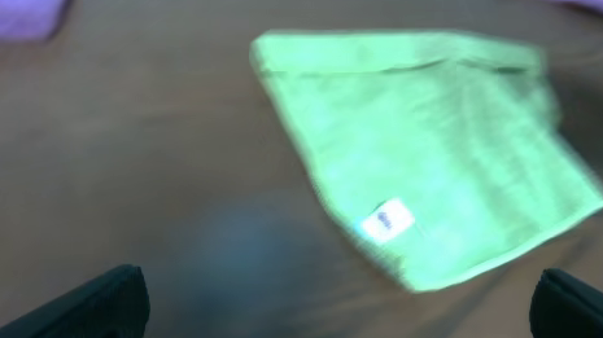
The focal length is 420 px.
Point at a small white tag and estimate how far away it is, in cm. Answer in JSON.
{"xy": [390, 220], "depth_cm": 27.8}
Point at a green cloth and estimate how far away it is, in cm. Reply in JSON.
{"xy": [416, 110], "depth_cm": 36.1}
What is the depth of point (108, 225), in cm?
24.2
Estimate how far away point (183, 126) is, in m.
0.305
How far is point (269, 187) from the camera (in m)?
0.284
